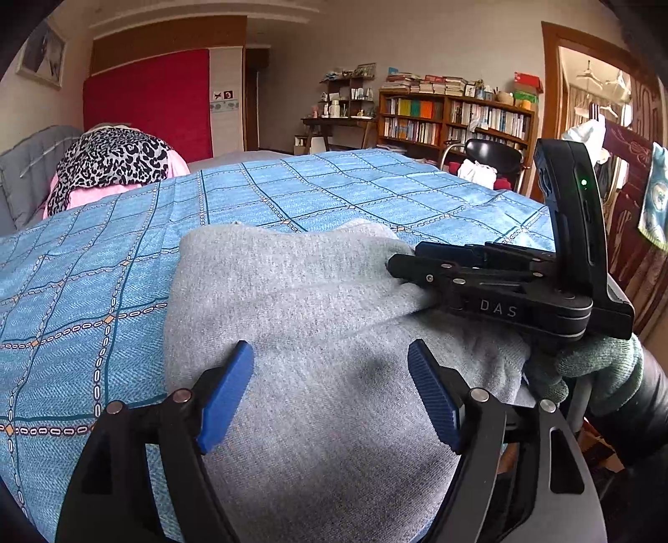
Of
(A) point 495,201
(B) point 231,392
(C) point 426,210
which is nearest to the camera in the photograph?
(B) point 231,392

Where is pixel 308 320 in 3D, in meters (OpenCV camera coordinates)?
(-0.012, 0.024, 0.132)

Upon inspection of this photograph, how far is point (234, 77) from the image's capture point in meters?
2.83

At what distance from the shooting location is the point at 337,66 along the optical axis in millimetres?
2731

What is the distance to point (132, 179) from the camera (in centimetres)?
75.3

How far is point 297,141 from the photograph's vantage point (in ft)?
11.83

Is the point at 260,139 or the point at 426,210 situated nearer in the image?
the point at 426,210

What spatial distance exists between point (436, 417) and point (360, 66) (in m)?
3.61

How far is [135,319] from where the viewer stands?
0.639 ft

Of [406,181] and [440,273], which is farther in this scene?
[406,181]

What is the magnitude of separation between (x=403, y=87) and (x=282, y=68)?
10.237 ft

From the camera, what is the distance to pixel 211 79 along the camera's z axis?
2.58 m

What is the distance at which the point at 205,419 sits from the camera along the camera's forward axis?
6.3cm

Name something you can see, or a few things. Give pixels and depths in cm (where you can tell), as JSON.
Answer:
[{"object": "grey-green knit glove", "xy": [601, 367]}, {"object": "wooden bookshelf", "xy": [454, 121], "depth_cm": 180.7}, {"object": "folded grey knit pants", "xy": [301, 300], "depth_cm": 13.9}]

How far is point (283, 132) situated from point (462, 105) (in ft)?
11.12

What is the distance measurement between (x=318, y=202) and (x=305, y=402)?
0.42 metres

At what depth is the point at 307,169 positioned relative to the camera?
69.2 centimetres

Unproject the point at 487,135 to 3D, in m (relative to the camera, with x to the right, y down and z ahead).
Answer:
(1.298, -1.153, 1.600)
